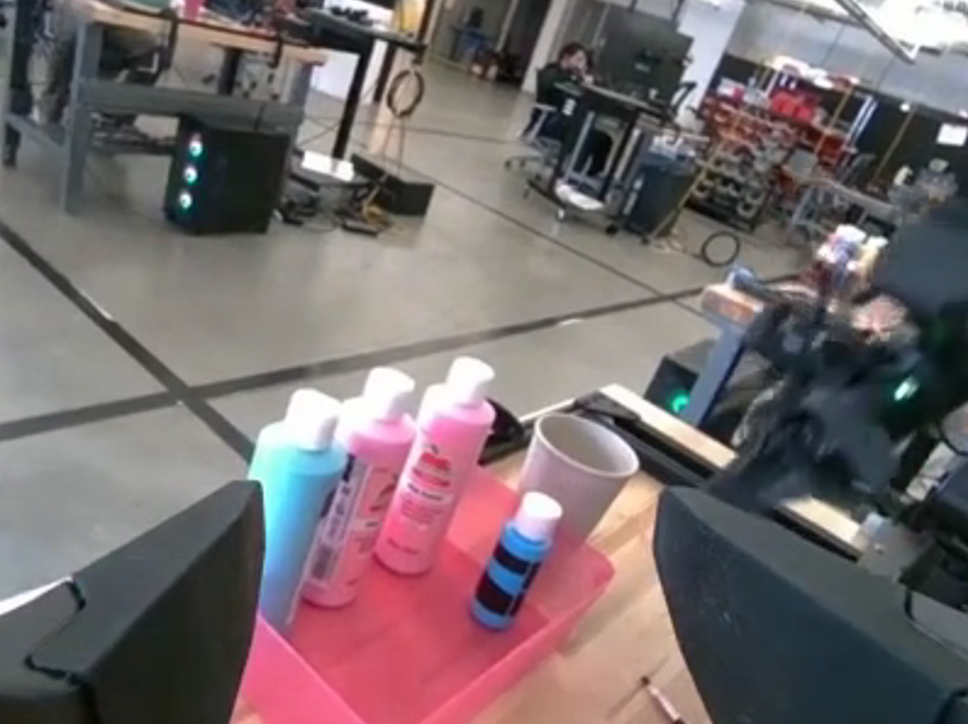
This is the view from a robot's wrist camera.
If this photo were mirrored horizontally, would the small blue bottle at column 520, row 552 appear to the right or left of the teal tall bottle at column 298, row 459?

Left.

After turning the image 90 degrees clockwise, is the teal tall bottle at column 298, row 459 below or above the small blue bottle at column 520, row 552?

Above.

